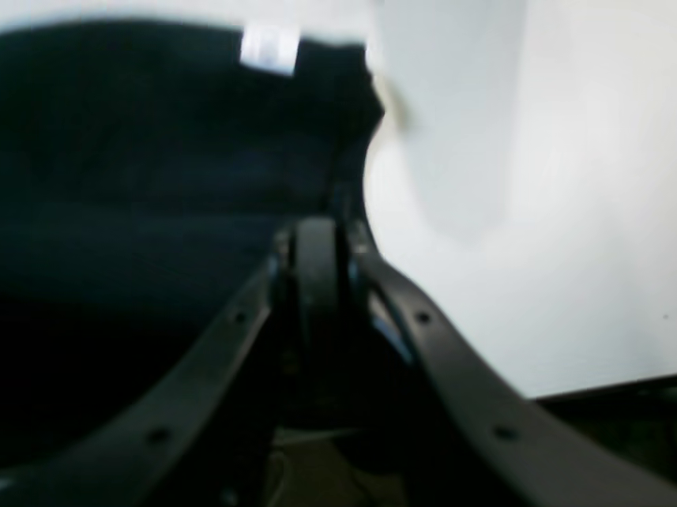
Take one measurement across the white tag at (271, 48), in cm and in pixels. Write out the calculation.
Actual size ≈ 3.5 cm
Endpoints: (240, 43), (297, 53)
Size in the image = √((297 - 240)² + (53 - 43)²) = 58 px
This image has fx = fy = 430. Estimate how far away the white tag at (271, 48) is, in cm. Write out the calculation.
Depth = focal length × actual size / size in the image = 430 × 3.5 / 58 = 25.9 cm
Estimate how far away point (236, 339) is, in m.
0.078
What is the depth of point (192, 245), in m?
0.222
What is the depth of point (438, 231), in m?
0.264
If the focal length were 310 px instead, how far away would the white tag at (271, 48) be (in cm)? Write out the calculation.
Depth = focal length × actual size / size in the image = 310 × 3.5 / 58 = 18.7 cm
